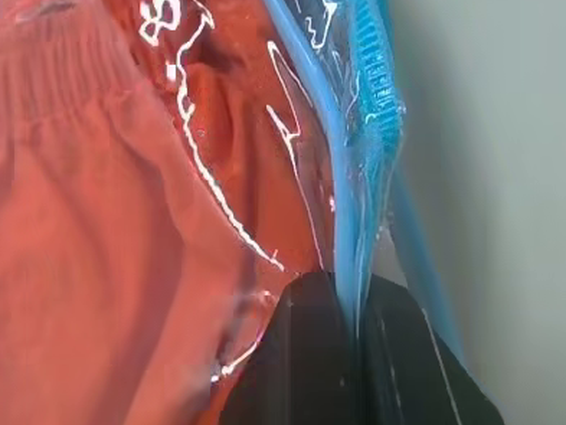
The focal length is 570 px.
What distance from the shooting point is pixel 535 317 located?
0.135m

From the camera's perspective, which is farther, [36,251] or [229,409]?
[36,251]

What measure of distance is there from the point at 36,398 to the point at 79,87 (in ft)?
0.273

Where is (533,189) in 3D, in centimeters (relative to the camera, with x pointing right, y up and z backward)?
(6.3, 0.6, -14.1)

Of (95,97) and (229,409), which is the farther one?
(95,97)

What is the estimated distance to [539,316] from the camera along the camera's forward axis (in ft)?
0.441

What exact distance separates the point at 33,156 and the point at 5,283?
0.118ft

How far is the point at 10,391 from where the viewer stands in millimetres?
155

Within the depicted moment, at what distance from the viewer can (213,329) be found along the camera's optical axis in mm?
114

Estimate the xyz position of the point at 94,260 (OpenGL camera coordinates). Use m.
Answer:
(-0.047, -0.012, -0.143)

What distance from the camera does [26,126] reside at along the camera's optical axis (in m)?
0.161

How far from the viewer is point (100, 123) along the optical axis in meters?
0.147

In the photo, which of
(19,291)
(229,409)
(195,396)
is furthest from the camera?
(19,291)

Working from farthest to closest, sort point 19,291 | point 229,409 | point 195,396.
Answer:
point 19,291 → point 195,396 → point 229,409

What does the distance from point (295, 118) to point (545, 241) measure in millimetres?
71

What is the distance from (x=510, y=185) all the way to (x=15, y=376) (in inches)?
5.58

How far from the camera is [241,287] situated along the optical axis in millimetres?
112

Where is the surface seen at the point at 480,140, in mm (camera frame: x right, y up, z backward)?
(52, 19, -148)

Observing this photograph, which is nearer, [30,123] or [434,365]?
[434,365]

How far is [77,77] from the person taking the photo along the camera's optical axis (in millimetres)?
153

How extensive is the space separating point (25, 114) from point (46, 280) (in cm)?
4.7

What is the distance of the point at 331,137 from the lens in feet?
0.322

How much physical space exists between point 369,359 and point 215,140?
67mm
